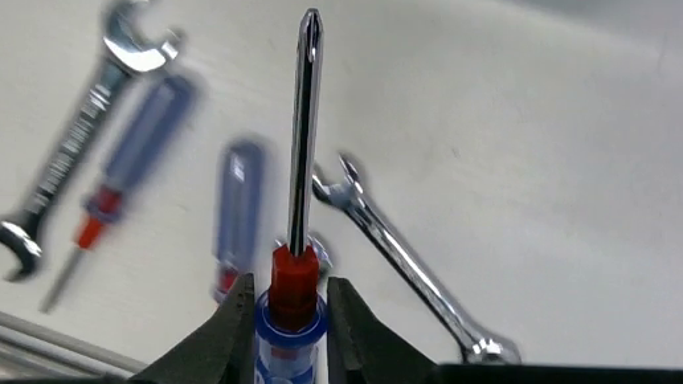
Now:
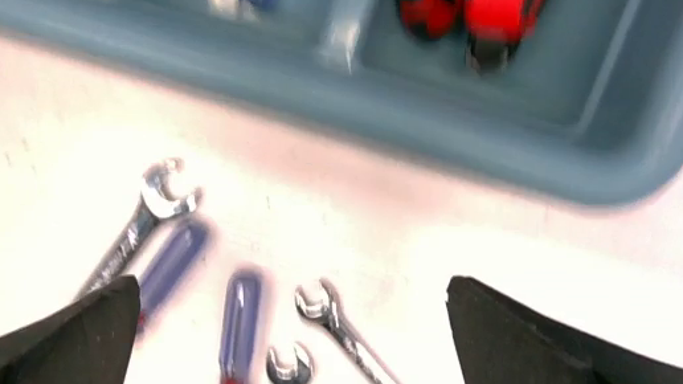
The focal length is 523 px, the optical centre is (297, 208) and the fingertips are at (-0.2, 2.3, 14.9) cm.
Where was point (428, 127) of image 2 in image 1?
out of view
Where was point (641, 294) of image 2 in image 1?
out of view
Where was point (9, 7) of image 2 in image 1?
out of view
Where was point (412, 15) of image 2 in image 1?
out of view
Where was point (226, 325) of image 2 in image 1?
[219, 208]
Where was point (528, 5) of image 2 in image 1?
out of view
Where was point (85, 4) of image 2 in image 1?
out of view
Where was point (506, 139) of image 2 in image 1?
out of view
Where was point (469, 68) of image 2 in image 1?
out of view
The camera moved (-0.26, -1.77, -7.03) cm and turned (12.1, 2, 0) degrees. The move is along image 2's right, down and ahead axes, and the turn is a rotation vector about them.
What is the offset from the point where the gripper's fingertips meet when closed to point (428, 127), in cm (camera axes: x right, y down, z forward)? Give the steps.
Match in image 1: out of view, so can't triangulate
Depth by eye ≈ 19.5 cm
Right of the camera = (x − centre x) × depth ÷ focal length = (428 − 297) × 19.5 ÷ 523 = 4.9 cm
Down from the camera = (y − centre y) × depth ÷ focal length = (127 − 208) × 19.5 ÷ 523 = -3.0 cm
From the fingertips = (right, down, depth) − fingertips = (4.9, -3.0, 19.5) − (-0.2, 2.3, 14.9) = (5.1, -5.3, 4.6) cm
Between the fingers? no
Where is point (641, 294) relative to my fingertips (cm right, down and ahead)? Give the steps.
Match in image 1: out of view, so can't triangulate
Depth by eye ≈ 28.4 cm
Right of the camera ≈ 18.9 cm
Down from the camera ≈ 4.7 cm
From the fingertips = (right, down, depth) − fingertips = (18.9, 4.7, 28.4) − (-0.2, 2.3, 14.9) = (19.1, 2.4, 13.5) cm
Between the fingers? no
